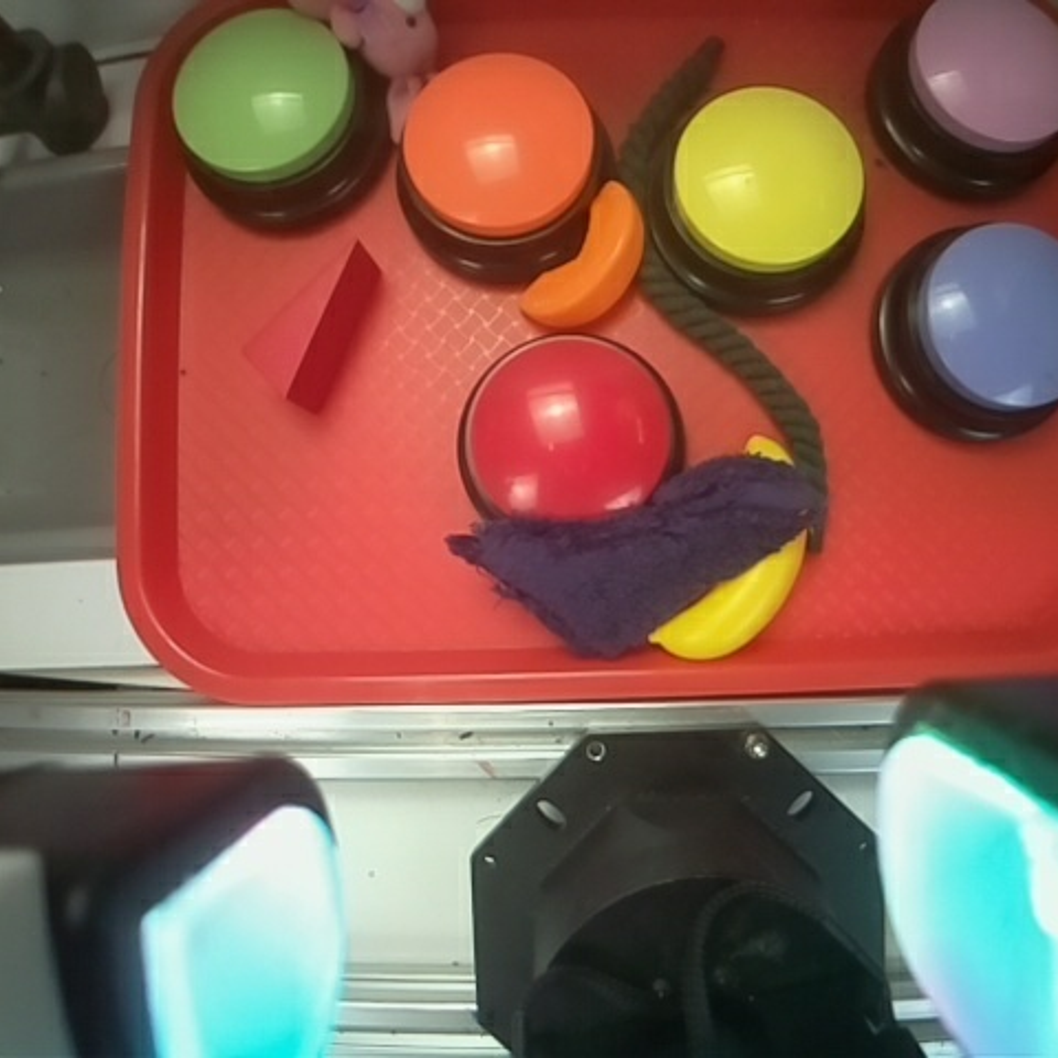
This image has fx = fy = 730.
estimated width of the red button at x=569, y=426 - 77 mm
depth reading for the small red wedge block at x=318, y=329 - 265 mm
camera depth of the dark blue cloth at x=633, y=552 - 245 mm
